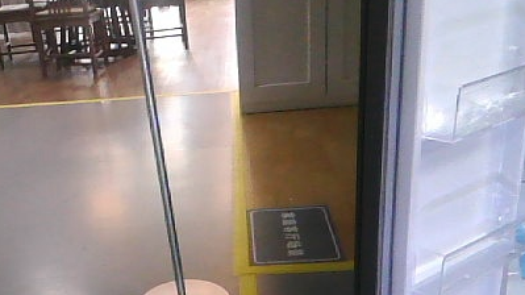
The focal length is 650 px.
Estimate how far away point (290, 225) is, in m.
2.289
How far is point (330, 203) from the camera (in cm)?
245.5
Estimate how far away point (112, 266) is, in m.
2.121
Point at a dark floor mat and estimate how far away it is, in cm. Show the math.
Pixel: (295, 233)
Edge pixels: (249, 238), (334, 233)
Size in the image = √((334 − 249)² + (238 − 233)²) = 85 px
Physical size ≈ 29.4 cm
Depth = focal length × physical size / size in the image = 650 × 29.4 / 85 = 224.8 cm
